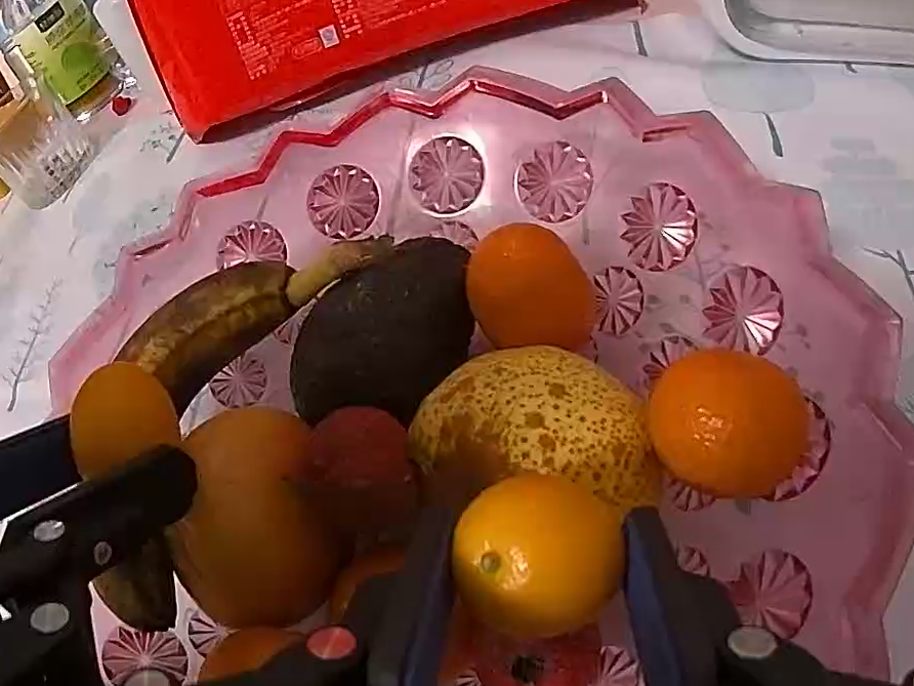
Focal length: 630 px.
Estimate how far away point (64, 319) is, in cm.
29.9
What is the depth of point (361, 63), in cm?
32.0
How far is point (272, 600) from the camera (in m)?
0.146
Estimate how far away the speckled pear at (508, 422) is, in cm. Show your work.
Physical size ~ 5.9 cm
Edge pixels: (416, 413), (649, 436)
Size in the image = sqrt((649 - 416)**2 + (436 - 413)**2) = 234 px
Depth = focal length * physical size / size in the image = 630 * 5.9 / 234 = 15.9 cm
